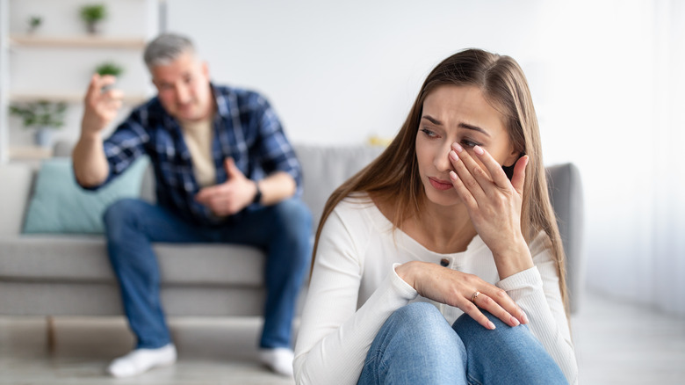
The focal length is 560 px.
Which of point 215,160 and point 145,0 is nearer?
point 215,160

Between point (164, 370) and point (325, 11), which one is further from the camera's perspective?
point (325, 11)

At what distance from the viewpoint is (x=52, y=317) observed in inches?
94.1

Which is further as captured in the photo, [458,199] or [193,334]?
[193,334]

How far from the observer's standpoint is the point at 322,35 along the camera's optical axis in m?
4.70

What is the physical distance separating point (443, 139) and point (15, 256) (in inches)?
64.3

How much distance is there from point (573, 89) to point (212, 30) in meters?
2.88

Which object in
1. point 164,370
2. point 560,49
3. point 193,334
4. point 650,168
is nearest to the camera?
point 164,370

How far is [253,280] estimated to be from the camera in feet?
6.43

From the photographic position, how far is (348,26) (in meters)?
4.71

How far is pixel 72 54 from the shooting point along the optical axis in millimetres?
4602

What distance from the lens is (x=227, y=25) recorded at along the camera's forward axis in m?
4.66

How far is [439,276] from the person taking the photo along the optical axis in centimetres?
94

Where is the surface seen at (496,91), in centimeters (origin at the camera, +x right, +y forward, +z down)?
(27, 100, -18)

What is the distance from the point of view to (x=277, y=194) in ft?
6.38

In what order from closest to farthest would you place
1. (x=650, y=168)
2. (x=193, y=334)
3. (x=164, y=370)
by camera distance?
1. (x=164, y=370)
2. (x=193, y=334)
3. (x=650, y=168)

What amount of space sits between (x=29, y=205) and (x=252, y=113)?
46.6 inches

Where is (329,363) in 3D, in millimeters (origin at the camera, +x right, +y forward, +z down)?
(-21, 924, 280)

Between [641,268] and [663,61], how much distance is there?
117 cm

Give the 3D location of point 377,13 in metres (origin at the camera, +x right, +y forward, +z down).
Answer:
(0.29, 4.73, -1.50)

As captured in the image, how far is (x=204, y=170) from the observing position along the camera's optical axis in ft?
6.74

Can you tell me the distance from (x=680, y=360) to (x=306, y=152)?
1.67 m

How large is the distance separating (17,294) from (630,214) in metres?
3.30
